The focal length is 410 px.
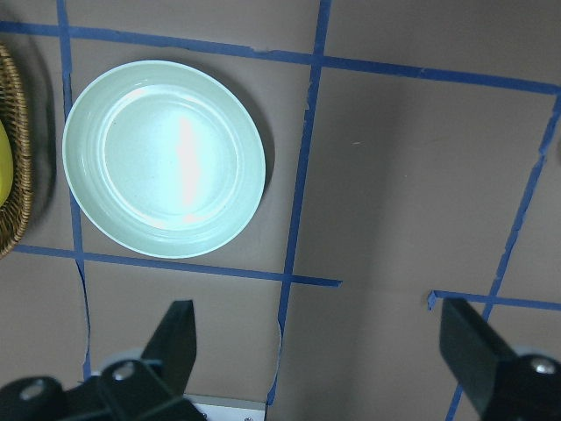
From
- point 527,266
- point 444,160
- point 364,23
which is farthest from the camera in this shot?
point 527,266

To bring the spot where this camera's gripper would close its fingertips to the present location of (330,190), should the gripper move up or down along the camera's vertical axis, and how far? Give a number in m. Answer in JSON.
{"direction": "up", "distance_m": 0.058}

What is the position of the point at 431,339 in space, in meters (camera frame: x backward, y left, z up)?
(-0.496, -0.175, -0.158)

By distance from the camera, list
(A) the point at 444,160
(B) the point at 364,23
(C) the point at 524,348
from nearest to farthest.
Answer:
(B) the point at 364,23 < (A) the point at 444,160 < (C) the point at 524,348

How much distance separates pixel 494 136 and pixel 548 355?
0.964 ft

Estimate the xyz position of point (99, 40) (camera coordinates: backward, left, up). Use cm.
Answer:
(-38.1, 17.5, 15.7)

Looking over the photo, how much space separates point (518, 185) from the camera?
16.66 inches

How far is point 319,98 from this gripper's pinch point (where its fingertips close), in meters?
0.28

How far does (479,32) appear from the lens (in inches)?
14.64

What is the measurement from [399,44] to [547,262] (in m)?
0.29

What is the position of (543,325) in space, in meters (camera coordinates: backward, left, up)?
(-0.487, -0.306, -0.139)

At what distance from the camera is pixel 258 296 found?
1.566 feet

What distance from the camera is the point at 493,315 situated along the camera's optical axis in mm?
482

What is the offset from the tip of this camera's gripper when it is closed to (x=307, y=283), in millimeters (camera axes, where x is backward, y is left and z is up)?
(-311, -11, -47)

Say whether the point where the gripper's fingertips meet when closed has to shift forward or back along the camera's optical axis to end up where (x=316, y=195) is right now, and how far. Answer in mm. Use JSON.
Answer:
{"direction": "forward", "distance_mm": 272}

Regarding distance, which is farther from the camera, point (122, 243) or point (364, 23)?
point (122, 243)

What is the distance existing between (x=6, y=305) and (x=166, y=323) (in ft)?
1.57

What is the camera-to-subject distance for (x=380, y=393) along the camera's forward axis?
528 mm

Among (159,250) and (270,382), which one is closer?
(159,250)

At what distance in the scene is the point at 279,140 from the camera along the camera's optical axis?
16.17 inches

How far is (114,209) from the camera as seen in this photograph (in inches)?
16.73

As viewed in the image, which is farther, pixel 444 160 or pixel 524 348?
pixel 524 348

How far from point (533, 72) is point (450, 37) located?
0.09m

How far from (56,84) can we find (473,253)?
1.526 ft

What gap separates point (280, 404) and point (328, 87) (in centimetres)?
40.3

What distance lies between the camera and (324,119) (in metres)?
0.40

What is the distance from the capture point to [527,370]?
9.9 centimetres
